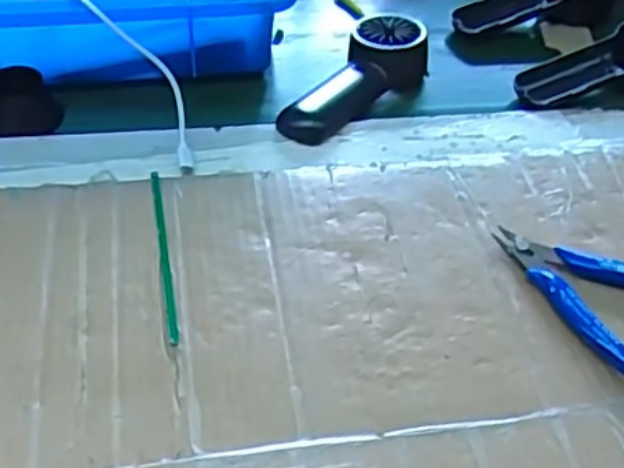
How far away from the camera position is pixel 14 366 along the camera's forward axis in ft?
1.298

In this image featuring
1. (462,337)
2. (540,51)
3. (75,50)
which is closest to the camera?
(462,337)

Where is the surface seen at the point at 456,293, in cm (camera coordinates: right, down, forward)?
(8.3, 3.5, 44.7)

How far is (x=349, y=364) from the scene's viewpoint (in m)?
0.407

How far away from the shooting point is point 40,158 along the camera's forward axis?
1.659ft

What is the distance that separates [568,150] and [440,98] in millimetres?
117

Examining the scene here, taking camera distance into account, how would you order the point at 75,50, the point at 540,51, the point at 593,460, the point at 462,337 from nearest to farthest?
the point at 593,460
the point at 462,337
the point at 75,50
the point at 540,51

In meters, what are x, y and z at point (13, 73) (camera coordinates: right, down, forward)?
(-0.201, -0.108, 0.520)

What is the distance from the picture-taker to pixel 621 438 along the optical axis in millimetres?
389

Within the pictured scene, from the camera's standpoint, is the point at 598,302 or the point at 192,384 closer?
the point at 192,384

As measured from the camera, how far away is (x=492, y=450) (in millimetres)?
379

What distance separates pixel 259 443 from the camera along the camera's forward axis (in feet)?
1.234

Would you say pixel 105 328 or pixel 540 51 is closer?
pixel 105 328

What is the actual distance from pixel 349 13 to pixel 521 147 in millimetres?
208

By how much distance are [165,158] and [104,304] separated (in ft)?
0.400

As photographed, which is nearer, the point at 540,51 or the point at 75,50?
the point at 75,50

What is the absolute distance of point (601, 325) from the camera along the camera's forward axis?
0.421 metres

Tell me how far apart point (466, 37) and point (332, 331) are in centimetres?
33.9

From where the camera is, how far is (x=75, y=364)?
39.9 centimetres

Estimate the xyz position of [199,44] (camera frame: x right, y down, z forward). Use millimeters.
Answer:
(-81, -136, 554)

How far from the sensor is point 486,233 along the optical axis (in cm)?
47.6

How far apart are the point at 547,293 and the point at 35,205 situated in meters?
0.308

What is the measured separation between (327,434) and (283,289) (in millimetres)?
91
